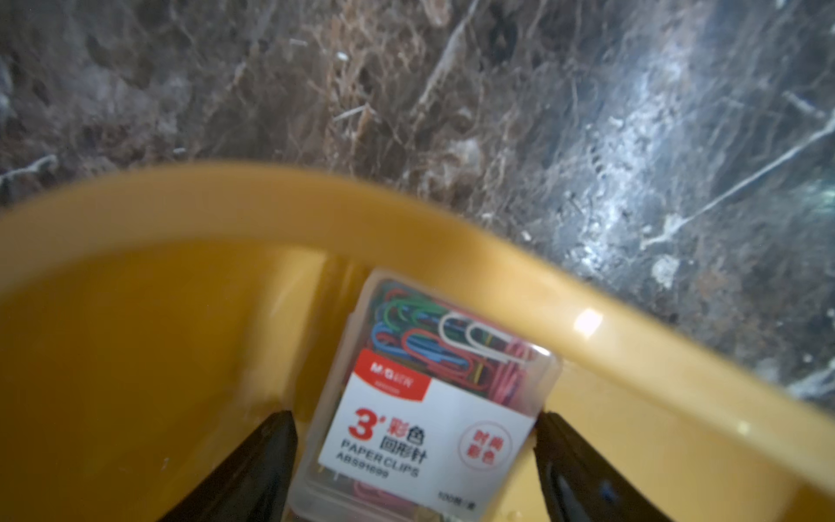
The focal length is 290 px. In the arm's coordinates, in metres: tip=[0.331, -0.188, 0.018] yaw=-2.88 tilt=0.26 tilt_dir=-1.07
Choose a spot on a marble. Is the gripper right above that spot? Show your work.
Marble: at (622, 133)
Spot straight below the gripper: (413, 426)
Offset right in the picture ≈ 0.058 m
Offset up in the picture ≈ 0.084 m
Picture right, in the arm's axes = (cos(yaw), sin(yaw)) = (cos(-2.88), sin(-2.88)) = (-0.966, -0.259)
Picture up, in the arm's axes = (-sin(yaw), cos(yaw)) = (0.259, -0.966)
Move = offset right × picture right + offset up × picture up = 0.058 × (-0.966, -0.259) + 0.084 × (0.259, -0.966) = (-0.034, -0.096) m
Goal = tip + move = (0.331, -0.188) + (-0.034, -0.096) = (0.297, -0.284) m
Distance to move = √((-0.034)² + (-0.096)²) = 0.102 m
Lined up (within 0.02 m)? 0.102 ≥ 0.02, so no
